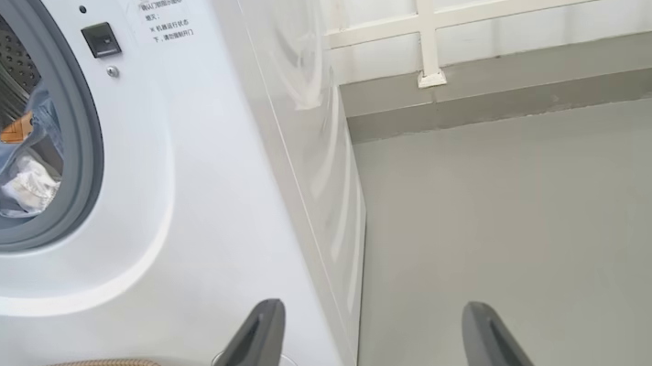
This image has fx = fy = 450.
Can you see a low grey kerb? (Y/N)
Y
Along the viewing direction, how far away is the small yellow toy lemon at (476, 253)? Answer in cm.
not in the image
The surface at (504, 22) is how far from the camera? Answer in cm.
107.4
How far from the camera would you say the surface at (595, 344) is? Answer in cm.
48.7
